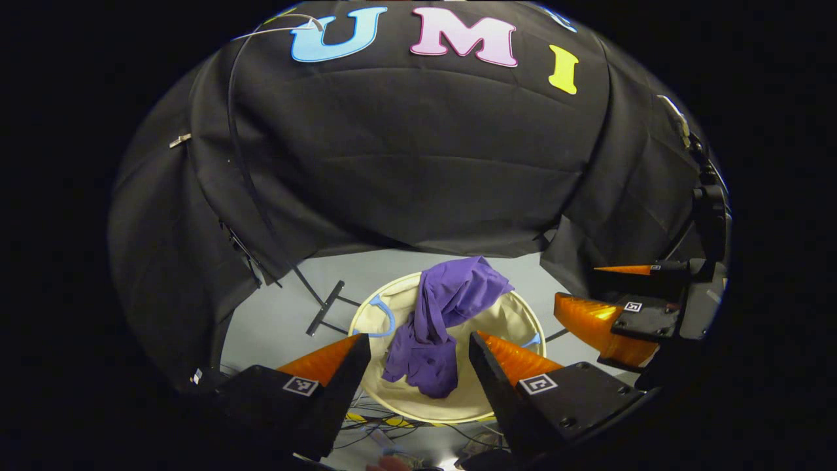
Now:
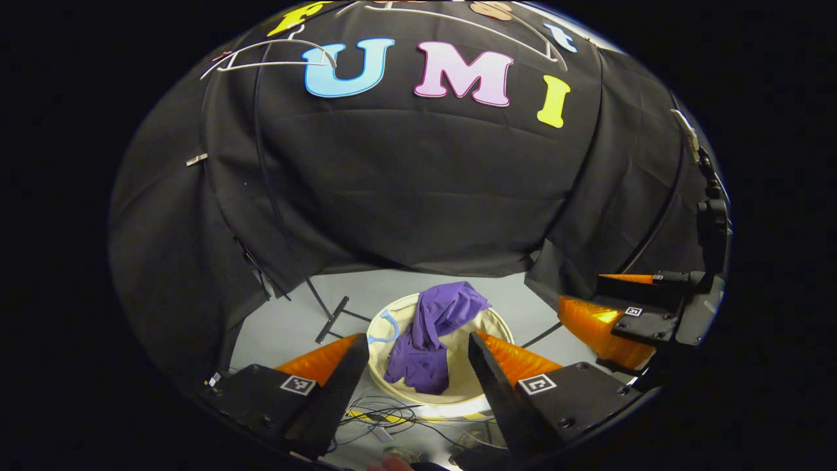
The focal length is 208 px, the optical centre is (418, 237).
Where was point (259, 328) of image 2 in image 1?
[250, 319]
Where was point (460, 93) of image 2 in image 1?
[462, 52]
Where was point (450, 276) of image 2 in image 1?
[458, 255]
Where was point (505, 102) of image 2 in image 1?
[512, 63]
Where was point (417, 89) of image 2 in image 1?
[413, 48]
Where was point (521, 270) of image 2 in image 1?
[536, 250]
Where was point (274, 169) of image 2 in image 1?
[258, 141]
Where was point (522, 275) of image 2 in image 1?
[537, 255]
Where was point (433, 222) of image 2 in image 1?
[438, 193]
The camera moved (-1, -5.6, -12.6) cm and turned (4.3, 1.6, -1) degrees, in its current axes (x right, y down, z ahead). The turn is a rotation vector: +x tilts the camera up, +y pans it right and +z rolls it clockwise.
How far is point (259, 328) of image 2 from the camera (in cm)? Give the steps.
Match in image 1: (250, 319)
Lens distortion: too large to triangulate
Depth: about 80.8 cm
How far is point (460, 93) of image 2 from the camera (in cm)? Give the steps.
Match in image 1: (462, 52)
Lens distortion: too large to triangulate
Depth: about 54.6 cm
